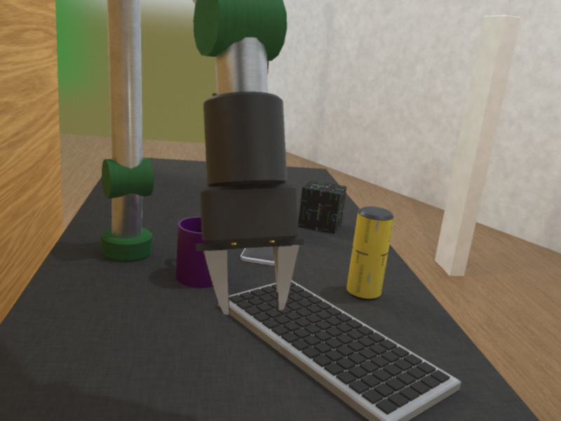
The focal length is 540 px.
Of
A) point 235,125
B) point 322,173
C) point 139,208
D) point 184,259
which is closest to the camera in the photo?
point 235,125

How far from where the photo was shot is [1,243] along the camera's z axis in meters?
1.075

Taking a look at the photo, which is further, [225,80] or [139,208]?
[139,208]

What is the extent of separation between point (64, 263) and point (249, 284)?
287 mm

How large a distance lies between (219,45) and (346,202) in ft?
2.820

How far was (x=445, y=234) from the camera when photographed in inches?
110.75

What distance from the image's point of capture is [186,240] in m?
0.778

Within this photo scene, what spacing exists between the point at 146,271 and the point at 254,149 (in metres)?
0.440

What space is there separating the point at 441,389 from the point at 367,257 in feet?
0.779

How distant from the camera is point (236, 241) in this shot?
468 mm

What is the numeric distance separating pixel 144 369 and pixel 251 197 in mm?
260

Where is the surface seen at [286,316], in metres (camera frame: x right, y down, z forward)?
(0.008, 0.139, 0.710)

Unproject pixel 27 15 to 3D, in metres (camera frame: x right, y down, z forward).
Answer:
(-0.548, -0.421, 1.167)

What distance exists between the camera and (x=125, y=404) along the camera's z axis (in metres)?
0.541

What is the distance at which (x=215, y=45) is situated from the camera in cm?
46.7

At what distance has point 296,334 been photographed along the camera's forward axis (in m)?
0.668

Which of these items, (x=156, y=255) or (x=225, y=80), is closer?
(x=225, y=80)

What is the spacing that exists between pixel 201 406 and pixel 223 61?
341 millimetres

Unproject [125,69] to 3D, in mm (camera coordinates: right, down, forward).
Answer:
(-228, -207, 795)

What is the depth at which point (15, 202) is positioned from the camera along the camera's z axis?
45.11 inches

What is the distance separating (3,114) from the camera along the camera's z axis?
105.1cm

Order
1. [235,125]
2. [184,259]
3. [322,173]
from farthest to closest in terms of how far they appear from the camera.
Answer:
[322,173], [184,259], [235,125]
